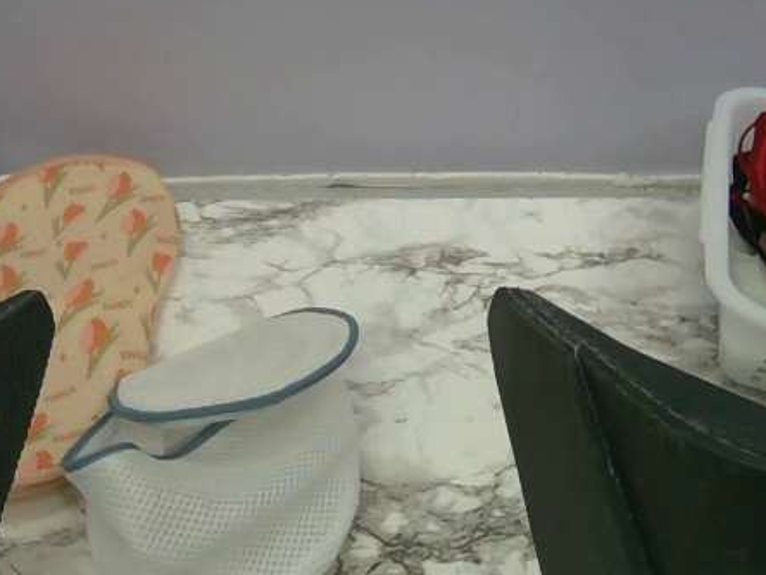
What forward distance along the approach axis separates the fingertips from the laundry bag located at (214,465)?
8.0cm more.

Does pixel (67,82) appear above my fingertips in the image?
Yes.

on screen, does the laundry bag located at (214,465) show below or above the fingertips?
The laundry bag located at (214,465) appears below the fingertips in the shot.

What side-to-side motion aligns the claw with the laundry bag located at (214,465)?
About 4.3cm to the left.

